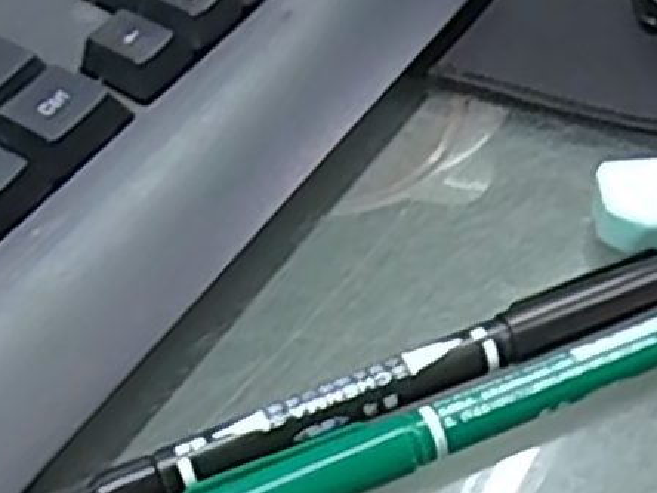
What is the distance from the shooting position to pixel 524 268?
23.5cm

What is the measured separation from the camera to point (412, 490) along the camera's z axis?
7.99 inches

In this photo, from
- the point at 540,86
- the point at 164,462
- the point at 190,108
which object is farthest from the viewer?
the point at 540,86

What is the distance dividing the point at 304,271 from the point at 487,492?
0.223ft

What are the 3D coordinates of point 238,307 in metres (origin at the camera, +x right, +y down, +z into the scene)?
(-0.019, 0.013, 0.235)

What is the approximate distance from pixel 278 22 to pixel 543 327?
10.2 centimetres

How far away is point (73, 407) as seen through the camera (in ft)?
0.690

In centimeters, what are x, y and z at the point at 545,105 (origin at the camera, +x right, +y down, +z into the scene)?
(5.4, -3.5, 26.9)

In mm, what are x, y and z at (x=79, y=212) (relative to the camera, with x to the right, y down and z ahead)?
(-50, -7, 227)

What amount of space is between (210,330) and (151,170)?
3.6 cm

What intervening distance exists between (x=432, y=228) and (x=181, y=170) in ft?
0.185

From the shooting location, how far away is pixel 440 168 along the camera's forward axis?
0.261m

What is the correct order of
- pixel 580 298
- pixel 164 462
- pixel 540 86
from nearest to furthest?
pixel 164 462, pixel 580 298, pixel 540 86

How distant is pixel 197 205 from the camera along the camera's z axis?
23.4 cm

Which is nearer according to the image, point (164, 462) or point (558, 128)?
point (164, 462)

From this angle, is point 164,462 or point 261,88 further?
point 261,88

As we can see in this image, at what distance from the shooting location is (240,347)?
0.747 ft

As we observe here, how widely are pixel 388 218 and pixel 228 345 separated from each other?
0.049 meters

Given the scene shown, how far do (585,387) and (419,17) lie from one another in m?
0.118

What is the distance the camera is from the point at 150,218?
9.01 inches

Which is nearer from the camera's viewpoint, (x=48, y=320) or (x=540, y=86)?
(x=48, y=320)

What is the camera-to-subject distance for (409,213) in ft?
0.823

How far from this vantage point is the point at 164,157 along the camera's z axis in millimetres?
237
